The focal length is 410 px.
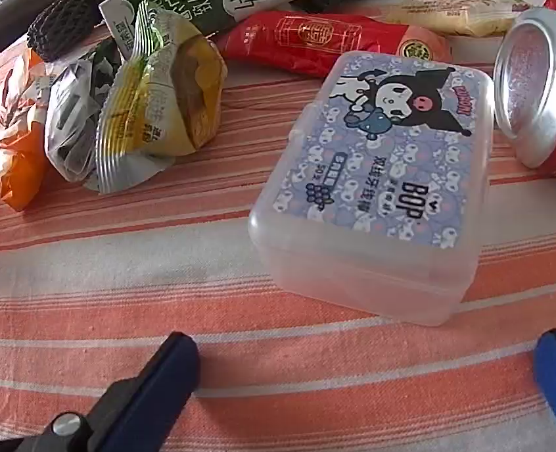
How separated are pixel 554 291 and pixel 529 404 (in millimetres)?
39

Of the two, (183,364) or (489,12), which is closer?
(183,364)

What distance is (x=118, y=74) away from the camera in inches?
5.46

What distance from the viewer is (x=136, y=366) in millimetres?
120

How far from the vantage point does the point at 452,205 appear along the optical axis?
94 millimetres

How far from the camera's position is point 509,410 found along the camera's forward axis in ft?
0.295

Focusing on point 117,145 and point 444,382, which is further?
point 117,145

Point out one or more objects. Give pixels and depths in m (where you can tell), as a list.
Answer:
- yellow-green snack packet (162, 102): 0.134 m
- clear plastic box (385, 181)
- long red wrapper (326, 43): 0.171 m

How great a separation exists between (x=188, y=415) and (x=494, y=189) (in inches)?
5.09

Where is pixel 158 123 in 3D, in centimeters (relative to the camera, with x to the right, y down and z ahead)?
(-4.2, -3.4, 13.2)

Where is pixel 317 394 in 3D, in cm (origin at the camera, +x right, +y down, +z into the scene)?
(0.9, 4.7, 10.6)

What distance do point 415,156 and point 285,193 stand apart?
3.7 centimetres

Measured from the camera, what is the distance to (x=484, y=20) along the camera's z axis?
133 mm

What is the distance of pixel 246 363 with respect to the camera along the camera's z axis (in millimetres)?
115

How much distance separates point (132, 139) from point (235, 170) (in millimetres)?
49

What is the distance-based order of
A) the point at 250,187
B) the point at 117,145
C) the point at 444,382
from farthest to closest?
the point at 250,187
the point at 117,145
the point at 444,382

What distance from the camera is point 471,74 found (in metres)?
0.124

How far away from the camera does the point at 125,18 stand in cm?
18.9
